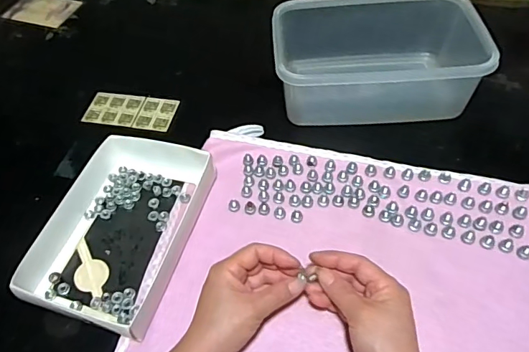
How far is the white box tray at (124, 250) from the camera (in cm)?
49.3
